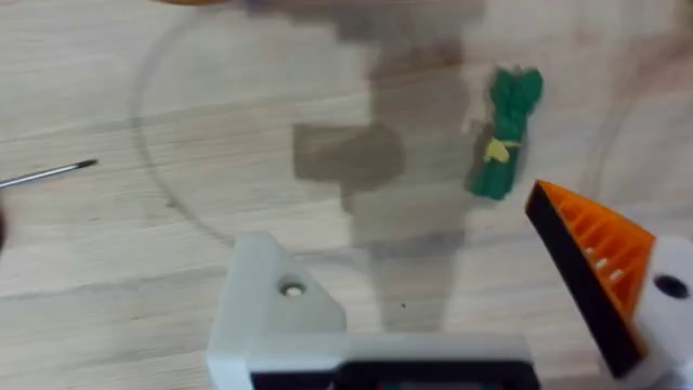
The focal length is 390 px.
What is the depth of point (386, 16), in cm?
30.2
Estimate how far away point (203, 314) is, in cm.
36.0
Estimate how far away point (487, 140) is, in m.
0.32
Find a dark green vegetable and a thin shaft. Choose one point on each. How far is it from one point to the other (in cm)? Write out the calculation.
Dark green vegetable: at (504, 135), depth ≈ 30.8 cm
Thin shaft: at (49, 173), depth ≈ 33.2 cm
Difference in the image plane ≈ 37.4 cm
Depth difference = 33.2 − 30.8 = 2.4 cm
Distance = √(difference in the image plane² + depth difference²) = √(37.4² + 2.4²) = 37.5 cm
